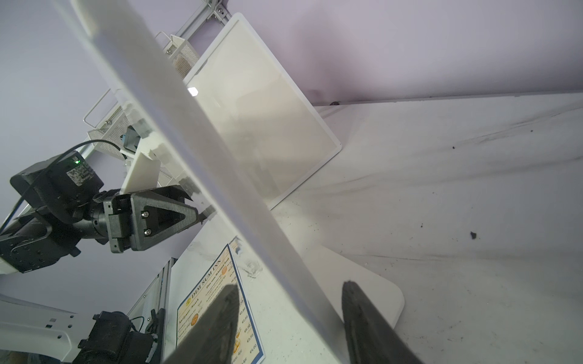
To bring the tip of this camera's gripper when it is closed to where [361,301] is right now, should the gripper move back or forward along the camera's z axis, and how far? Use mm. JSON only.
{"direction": "back", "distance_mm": 17}

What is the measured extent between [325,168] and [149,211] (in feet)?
1.05

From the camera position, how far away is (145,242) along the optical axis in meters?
0.25

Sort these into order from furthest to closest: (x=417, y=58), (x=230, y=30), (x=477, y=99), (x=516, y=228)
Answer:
(x=230, y=30)
(x=417, y=58)
(x=477, y=99)
(x=516, y=228)

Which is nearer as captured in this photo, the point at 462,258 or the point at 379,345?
the point at 379,345

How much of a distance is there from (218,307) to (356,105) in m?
0.51

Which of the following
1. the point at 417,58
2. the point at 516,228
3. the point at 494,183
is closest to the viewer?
the point at 516,228

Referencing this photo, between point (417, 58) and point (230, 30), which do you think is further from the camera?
point (230, 30)

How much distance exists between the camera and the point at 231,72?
386mm

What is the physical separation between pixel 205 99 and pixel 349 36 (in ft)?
1.00

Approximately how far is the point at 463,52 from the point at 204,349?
414mm

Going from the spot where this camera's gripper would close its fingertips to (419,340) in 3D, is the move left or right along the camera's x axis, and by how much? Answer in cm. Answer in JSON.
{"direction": "right", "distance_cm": 12.7}

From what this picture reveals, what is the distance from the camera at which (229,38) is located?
1.205ft

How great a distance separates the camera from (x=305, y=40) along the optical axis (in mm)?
493

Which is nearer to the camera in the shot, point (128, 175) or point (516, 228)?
point (516, 228)

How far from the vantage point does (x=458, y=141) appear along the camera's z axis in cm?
27.9

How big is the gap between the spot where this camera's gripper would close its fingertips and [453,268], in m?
0.21

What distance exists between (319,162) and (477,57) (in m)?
0.28

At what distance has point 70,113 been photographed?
0.55 meters

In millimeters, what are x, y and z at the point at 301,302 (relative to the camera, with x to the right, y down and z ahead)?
(5, 43, 75)

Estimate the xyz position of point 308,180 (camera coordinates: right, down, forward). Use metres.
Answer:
(0.047, 0.006, 0.461)

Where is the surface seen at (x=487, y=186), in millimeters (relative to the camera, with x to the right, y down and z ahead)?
(224, 9, 229)

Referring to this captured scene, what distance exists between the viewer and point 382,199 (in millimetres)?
308

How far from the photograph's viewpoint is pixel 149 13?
57.1 centimetres

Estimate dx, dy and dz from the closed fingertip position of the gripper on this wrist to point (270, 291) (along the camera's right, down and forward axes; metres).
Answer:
(-0.031, 0.135, 0.263)

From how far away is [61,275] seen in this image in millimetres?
647

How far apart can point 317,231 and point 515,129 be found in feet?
0.94
